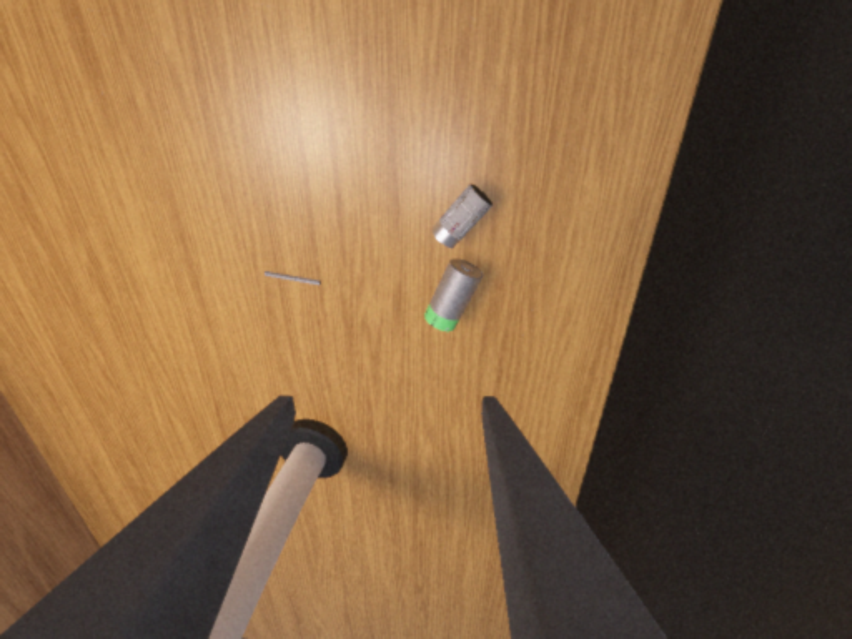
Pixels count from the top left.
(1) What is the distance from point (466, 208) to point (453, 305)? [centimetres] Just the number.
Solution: 9
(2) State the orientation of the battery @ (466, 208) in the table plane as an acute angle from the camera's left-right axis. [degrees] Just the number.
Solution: 51
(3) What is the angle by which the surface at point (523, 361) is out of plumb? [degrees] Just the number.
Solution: 90
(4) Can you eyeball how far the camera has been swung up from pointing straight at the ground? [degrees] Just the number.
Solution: 31
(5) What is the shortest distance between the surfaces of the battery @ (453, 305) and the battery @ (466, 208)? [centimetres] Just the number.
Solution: 1
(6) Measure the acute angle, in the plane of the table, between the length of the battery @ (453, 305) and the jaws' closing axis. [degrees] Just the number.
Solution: 67
